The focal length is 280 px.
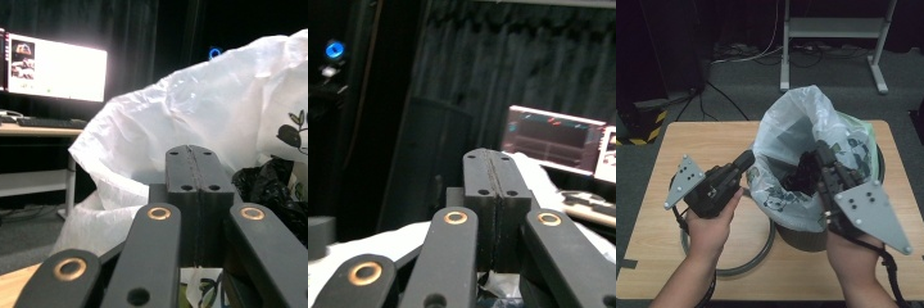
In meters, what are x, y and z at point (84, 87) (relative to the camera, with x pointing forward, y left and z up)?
(1.850, 0.460, 0.437)

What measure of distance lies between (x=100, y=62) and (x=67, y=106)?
437 millimetres

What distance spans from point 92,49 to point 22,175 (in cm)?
93.4

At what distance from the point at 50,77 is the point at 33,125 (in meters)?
0.396

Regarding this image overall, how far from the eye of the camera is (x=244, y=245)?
64 mm

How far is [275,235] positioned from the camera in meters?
0.064

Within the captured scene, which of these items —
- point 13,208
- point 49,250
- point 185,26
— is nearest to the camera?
point 185,26

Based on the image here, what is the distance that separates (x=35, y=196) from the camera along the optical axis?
84.99 inches

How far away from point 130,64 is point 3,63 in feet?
3.490

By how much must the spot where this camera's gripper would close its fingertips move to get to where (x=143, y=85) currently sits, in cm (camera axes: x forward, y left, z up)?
(241.8, 11.0, 63.0)

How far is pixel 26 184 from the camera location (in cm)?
184.1

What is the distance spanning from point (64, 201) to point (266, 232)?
2347 millimetres

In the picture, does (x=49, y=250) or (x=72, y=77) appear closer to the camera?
(x=49, y=250)

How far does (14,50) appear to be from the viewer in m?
1.635

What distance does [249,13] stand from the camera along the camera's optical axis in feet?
4.499

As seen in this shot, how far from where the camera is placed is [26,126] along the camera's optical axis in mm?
1486

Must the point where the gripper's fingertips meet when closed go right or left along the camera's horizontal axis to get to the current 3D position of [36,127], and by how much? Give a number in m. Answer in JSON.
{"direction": "left", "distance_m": 0.635}

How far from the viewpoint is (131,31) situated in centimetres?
235.6

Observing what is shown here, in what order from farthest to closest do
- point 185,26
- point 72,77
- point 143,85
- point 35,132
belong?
point 143,85 > point 72,77 > point 185,26 > point 35,132

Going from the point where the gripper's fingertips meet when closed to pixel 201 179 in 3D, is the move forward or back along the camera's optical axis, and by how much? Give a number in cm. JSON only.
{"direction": "back", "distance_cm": 2.5}

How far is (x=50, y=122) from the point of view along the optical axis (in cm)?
164.5

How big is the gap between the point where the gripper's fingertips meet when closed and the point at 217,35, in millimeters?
1576

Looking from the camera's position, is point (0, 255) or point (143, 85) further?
point (143, 85)

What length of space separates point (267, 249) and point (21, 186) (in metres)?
1.983

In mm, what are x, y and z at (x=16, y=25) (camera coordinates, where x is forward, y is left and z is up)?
(1815, 892, 836)

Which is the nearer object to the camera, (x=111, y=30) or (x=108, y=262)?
(x=108, y=262)

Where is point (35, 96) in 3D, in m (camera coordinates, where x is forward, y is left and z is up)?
(1.743, 0.736, 0.355)
